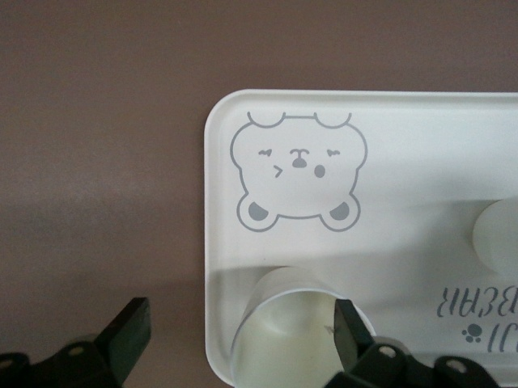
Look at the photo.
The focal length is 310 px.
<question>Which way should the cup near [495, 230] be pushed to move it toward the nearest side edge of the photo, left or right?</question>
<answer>Right.</answer>
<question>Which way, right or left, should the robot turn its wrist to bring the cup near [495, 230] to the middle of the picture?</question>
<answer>Right.</answer>
